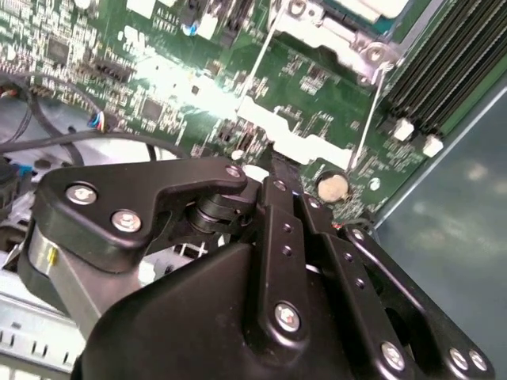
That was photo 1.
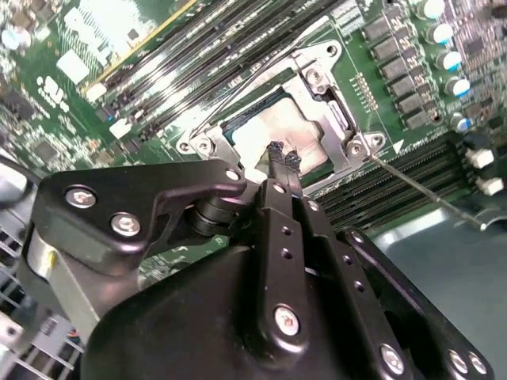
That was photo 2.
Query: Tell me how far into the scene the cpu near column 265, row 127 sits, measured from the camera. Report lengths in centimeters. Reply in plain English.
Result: The camera is 16.7 centimeters from the cpu near column 265, row 127.
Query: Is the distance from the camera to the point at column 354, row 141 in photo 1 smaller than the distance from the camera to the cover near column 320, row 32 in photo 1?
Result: No.
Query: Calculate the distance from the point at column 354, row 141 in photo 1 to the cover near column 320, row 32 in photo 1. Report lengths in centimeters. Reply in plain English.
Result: approx 6.6 centimeters
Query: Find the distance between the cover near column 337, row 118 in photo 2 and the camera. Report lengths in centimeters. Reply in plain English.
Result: The camera is 16.2 centimeters from the cover near column 337, row 118 in photo 2.
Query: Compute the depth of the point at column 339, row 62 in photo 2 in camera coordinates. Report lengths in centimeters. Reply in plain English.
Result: I'd estimate 15.6 centimeters.
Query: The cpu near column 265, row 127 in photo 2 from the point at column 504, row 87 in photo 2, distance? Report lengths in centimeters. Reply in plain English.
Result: It's about 12.3 centimeters.
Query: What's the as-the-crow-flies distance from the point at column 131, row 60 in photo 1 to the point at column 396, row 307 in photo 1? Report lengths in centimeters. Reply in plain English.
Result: Roughly 17.5 centimeters in a straight line.
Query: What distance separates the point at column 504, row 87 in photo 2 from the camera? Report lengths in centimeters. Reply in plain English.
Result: About 15.8 centimeters.
